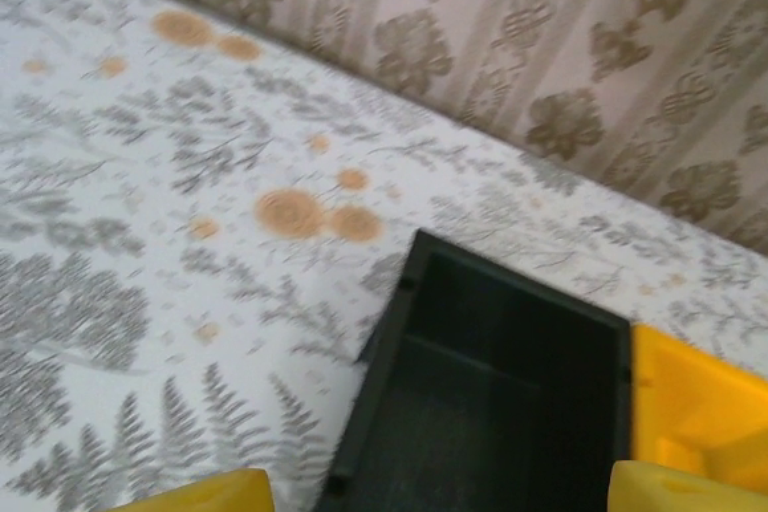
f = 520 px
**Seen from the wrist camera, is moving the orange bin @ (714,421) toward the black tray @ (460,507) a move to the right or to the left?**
Left.

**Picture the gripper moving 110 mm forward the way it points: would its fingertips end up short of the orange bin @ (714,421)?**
Yep.

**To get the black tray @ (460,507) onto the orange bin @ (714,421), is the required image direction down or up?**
Up.

